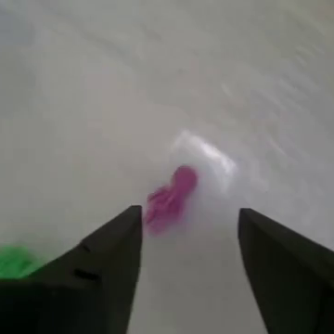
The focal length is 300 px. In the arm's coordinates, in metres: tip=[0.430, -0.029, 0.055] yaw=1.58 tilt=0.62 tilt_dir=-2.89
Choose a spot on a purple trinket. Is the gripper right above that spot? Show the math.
Purple trinket: pixel (171, 201)
Where the gripper would land: (198, 226)
Offset right in the image ≈ -0.013 m
Offset up in the image ≈ 0.012 m
Image right, in the arm's axes = (cos(yaw), sin(yaw)) = (cos(1.58), sin(1.58)) = (-0.009, 1.000)
Image up, in the arm's axes = (-sin(yaw), cos(yaw)) = (-1.000, -0.009)
Move = offset right × image right + offset up × image up = -0.013 × (-0.009, 1.000) + 0.012 × (-1.000, -0.009) = (-0.012, -0.013) m
Goal = tip + move = (0.430, -0.029) + (-0.012, -0.013) = (0.418, -0.042) m
Length of the move = √((-0.012)² + (-0.013)²) = 0.018 m
Lined up (within 0.02 m)? 0.018 < 0.02, so yes
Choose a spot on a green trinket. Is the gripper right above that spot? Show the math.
Green trinket: pixel (5, 260)
Where the gripper would land: (198, 226)
Offset right in the image ≈ -0.092 m
Offset up in the image ≈ -0.017 m
Image right, in the arm's axes = (cos(yaw), sin(yaw)) = (cos(1.58), sin(1.58)) = (-0.009, 1.000)
Image up, in the arm's axes = (-sin(yaw), cos(yaw)) = (-1.000, -0.009)
Move = offset right × image right + offset up × image up = -0.092 × (-0.009, 1.000) + (-0.017) × (-1.000, -0.009) = (0.018, -0.092) m
Goal = tip + move = (0.430, -0.029) + (0.018, -0.092) = (0.448, -0.121) m
Length of the move = √(0.018² + (-0.092)²) = 0.094 m
Lined up (within 0.02 m)? 0.094 ≥ 0.02, so no
